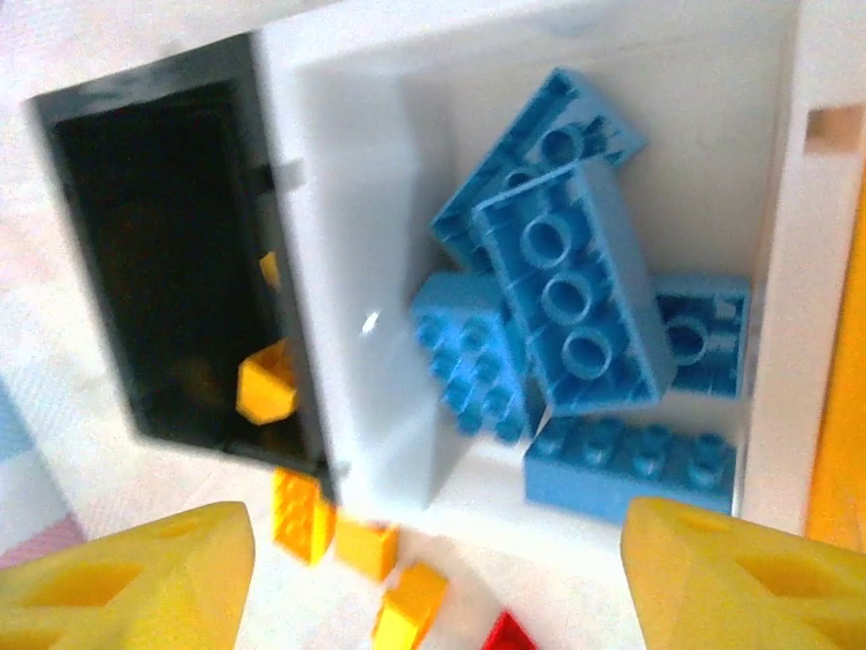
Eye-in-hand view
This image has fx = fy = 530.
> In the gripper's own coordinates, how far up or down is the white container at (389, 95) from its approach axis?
up 6.5 centimetres
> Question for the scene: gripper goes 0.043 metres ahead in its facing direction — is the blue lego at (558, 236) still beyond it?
yes
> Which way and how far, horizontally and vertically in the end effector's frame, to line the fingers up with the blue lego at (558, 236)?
right 3.3 centimetres and up 3.2 centimetres
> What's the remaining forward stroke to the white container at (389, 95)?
9.9 centimetres
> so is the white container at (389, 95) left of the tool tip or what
yes
